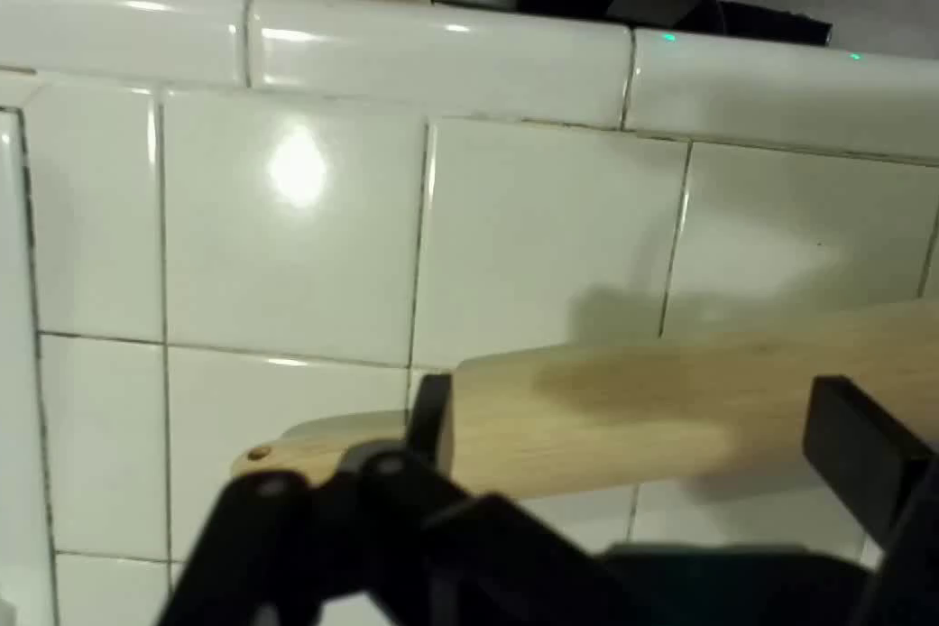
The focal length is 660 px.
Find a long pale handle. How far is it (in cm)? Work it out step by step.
Pixel: (576, 418)
Edges: (761, 328), (778, 460)
Apparent size = √((778 − 761)² + (460 − 328)²) = 133 px
True size ≈ 5.1 cm
Depth = focal length × true size / apparent size = 660 × 5.1 / 133 = 25.3 cm
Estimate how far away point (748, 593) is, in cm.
8.8
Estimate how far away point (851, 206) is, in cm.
28.6
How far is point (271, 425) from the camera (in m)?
0.311
